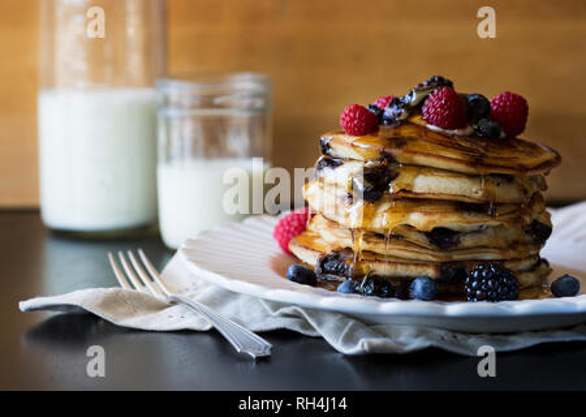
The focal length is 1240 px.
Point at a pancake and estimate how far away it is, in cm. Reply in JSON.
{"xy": [401, 267], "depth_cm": 54.6}
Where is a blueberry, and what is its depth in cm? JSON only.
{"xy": [375, 287], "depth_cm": 53.9}
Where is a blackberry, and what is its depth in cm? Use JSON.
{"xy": [491, 283], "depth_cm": 52.8}
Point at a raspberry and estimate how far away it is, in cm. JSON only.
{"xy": [291, 227], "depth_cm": 63.0}
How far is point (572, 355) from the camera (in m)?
0.492
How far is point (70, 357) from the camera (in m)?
0.492
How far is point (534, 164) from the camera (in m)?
0.552
